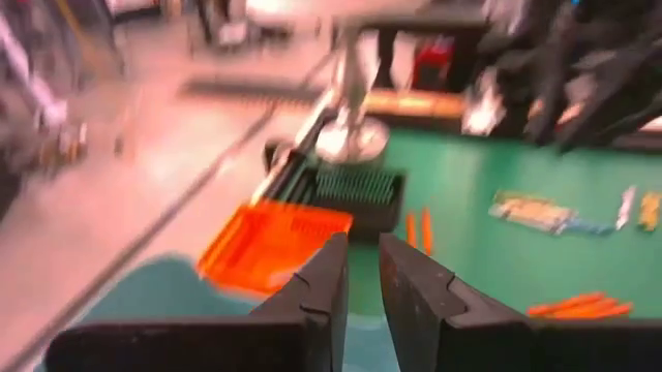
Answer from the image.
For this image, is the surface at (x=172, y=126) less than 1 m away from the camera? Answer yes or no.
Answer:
no
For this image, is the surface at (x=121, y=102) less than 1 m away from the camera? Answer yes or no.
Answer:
no
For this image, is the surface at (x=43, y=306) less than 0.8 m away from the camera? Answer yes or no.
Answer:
no
